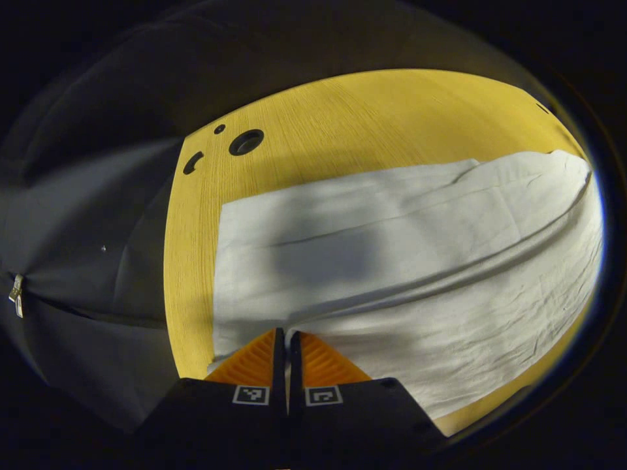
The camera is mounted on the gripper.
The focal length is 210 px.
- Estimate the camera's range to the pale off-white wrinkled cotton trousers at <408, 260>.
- 5.7 in
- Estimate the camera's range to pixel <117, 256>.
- 12.6 in
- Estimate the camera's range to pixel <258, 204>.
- 8.0 in
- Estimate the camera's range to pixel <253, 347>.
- 4.0 in
